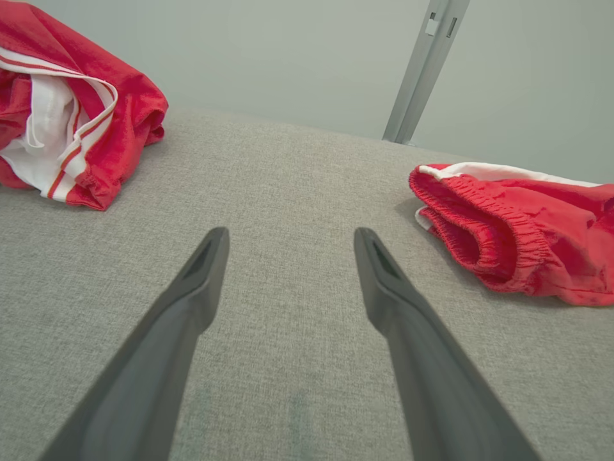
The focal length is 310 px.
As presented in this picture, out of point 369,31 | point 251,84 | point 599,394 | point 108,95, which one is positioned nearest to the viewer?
point 599,394

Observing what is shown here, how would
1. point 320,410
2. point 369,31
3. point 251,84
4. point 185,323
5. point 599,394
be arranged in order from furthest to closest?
point 251,84
point 369,31
point 599,394
point 320,410
point 185,323

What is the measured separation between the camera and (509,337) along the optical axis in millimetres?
210

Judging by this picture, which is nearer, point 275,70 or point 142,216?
point 142,216

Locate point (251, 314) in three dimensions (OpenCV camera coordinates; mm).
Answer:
(-34, 51, 188)

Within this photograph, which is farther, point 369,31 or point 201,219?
point 369,31

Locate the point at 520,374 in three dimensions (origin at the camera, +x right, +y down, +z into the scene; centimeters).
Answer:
(12.6, 8.6, 19.3)

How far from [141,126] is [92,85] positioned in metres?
0.048

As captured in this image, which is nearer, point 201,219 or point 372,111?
point 201,219

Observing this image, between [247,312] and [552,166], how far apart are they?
89.4 cm

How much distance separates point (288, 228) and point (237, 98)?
1.845 feet

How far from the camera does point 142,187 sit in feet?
0.826

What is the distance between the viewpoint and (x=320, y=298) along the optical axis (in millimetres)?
204

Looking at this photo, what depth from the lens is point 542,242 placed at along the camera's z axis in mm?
205

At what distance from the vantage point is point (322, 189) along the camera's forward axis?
0.291m

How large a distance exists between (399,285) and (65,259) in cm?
21.1

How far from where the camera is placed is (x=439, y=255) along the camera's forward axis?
253mm

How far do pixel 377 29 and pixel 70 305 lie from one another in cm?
67.4

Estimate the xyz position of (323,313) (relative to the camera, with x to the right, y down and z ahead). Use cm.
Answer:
(1.0, 5.1, 19.7)

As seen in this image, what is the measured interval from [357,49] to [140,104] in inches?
20.12

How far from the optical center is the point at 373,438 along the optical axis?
0.515 feet

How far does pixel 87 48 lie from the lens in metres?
0.228

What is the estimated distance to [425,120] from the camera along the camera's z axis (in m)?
0.729
